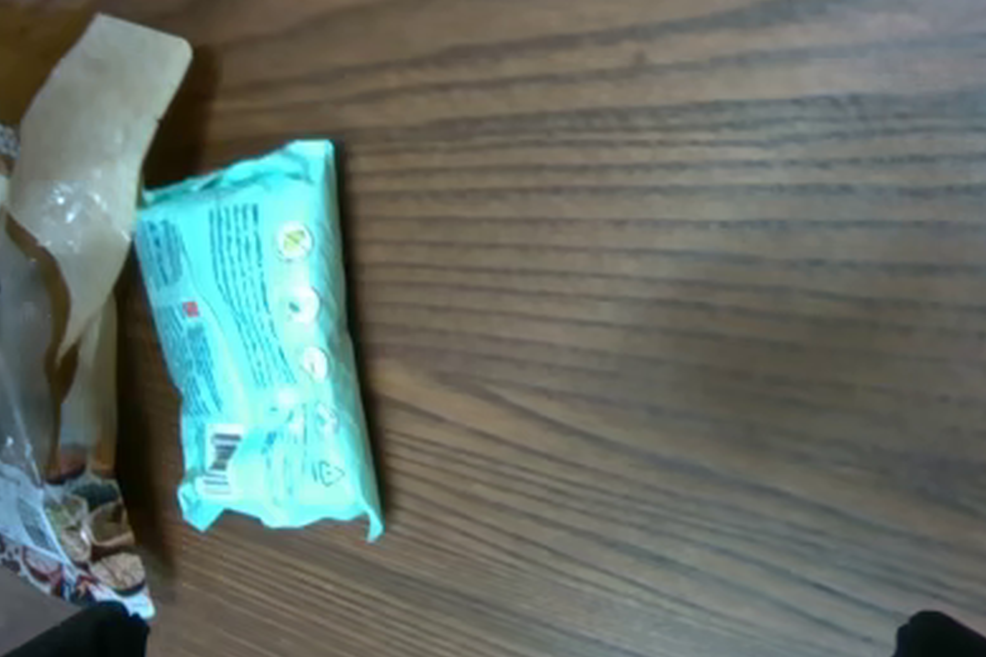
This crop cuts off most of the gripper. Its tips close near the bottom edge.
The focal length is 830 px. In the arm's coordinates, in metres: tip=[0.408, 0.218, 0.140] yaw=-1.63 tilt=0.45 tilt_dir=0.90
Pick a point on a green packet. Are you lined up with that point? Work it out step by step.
Green packet: pixel (239, 249)
Where the gripper would land: (738, 392)
Gap right in the image ≈ -0.149 m
Gap up in the image ≈ 0.036 m
Image right, in the arm's axes = (cos(yaw), sin(yaw)) = (cos(-1.63), sin(-1.63)) = (-0.059, -0.998)
Image up, in the arm's axes = (-sin(yaw), cos(yaw)) = (0.998, -0.059)
Move = gap right · image right + gap up · image up = -0.149 · (-0.059, -0.998) + 0.036 · (0.998, -0.059) = (0.045, 0.147) m
Goal = tip + move = (0.408, 0.218) + (0.045, 0.147) = (0.453, 0.365) m
Length of the move = √(0.045² + 0.147²) = 0.154 m
Lined up (within 0.02 m)? 0.154 ≥ 0.02, so no
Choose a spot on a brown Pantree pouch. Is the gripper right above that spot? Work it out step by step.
Brown Pantree pouch: pixel (36, 95)
Where the gripper would land: (738, 392)
Gap right in the image ≈ -0.224 m
Gap up in the image ≈ 0.085 m
Image right, in the arm's axes = (cos(yaw), sin(yaw)) = (cos(-1.63), sin(-1.63)) = (-0.059, -0.998)
Image up, in the arm's axes = (-sin(yaw), cos(yaw)) = (0.998, -0.059)
Move = gap right · image right + gap up · image up = -0.224 · (-0.059, -0.998) + 0.085 · (0.998, -0.059) = (0.098, 0.219) m
Goal = tip + move = (0.408, 0.218) + (0.098, 0.219) = (0.506, 0.437) m
Length of the move = √(0.098² + 0.219²) = 0.240 m
Lined up (within 0.02 m)? 0.240 ≥ 0.02, so no
